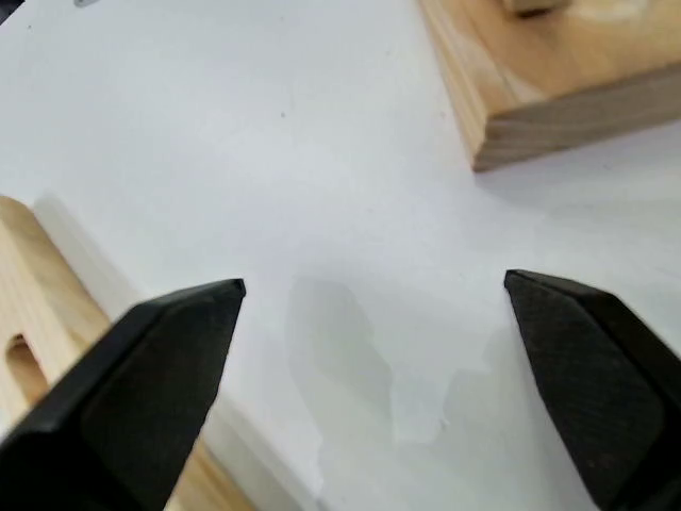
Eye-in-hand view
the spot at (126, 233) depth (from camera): 155 millimetres.
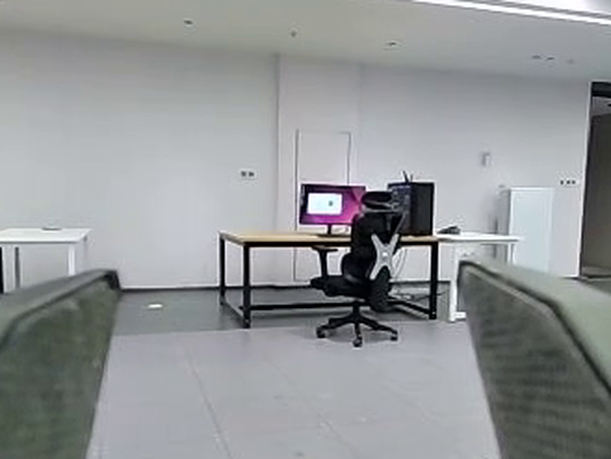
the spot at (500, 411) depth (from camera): 87 millimetres.
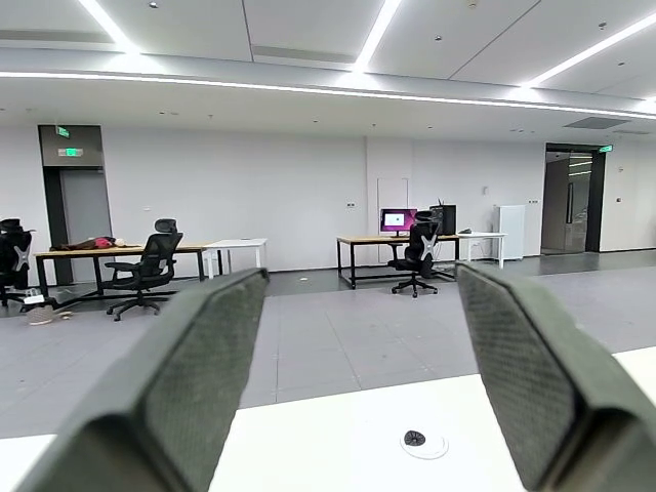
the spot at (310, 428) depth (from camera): 389 millimetres.
